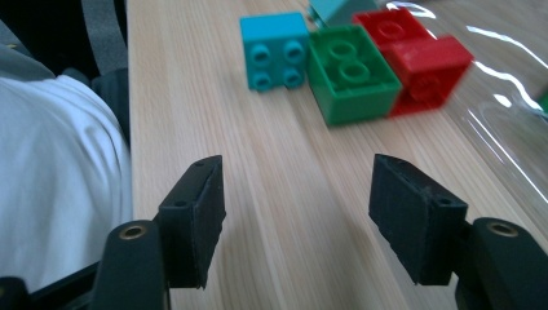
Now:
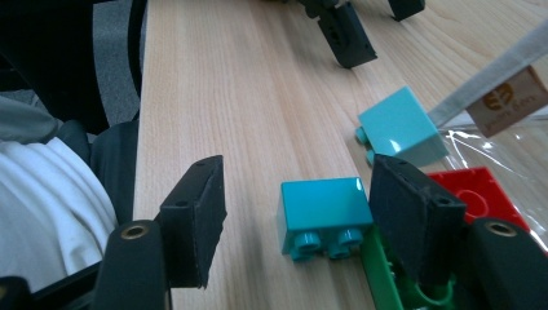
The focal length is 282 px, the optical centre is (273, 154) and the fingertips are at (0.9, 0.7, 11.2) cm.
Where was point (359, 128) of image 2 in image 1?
[309, 7]
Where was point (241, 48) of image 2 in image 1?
out of view
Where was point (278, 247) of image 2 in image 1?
[245, 85]
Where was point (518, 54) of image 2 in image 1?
out of view
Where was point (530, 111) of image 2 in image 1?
out of view
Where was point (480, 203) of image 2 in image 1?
[398, 29]
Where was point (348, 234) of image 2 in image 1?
[290, 43]
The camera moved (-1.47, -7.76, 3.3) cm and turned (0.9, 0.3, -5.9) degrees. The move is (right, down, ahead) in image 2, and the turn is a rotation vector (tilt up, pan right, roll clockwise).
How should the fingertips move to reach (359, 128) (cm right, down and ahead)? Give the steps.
Match in image 1: (309, 7)
Lens distortion: small
Corrected for the turn = (309, 7) rotated by (-0.9, -0.3, 5.9) degrees = (322, 17)
Disparity in y = 17 - 128 = -111 px
Pixels from centre = 17 - 154 = -137 px
Depth = (focal length * move down - pixels from centre * move ahead) / disparity = (282 * (-7.76) - (-137) * 3.3) / (-111) = (-2188.32 - (-452.1)) / (-111) = -1736.22 / (-111) = 15.6 cm
Right of the camera = (x - centre x) * depth / focal length = (359 - 273) * 15.6 / 282 = 4.8 cm
Down from the camera = (y - centre y) * depth / focal length = (128 - 154) * 15.6 / 282 = -1.4 cm
Offset = (right, down, depth) - fingertips = (4.8, -1.4, 15.6) - (0.9, 0.7, 11.2) = (3.9, -2.1, 4.4) cm
Would the fingertips close on that exact spot? no
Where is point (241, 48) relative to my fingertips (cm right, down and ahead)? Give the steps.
Match in image 1: out of view, so can't triangulate
Depth by eye ≈ 20.2 cm
Right of the camera = (x - centre x) * depth / focal length = (241 - 273) * 20.2 / 282 = -2.3 cm
Down from the camera = (y - centre y) * depth / focal length = (48 - 154) * 20.2 / 282 = -7.6 cm
Offset = (right, down, depth) - fingertips = (-2.3, -7.6, 20.2) - (0.9, 0.7, 11.2) = (-3.2, -8.3, 9.0) cm
Would the fingertips close on that exact spot? no
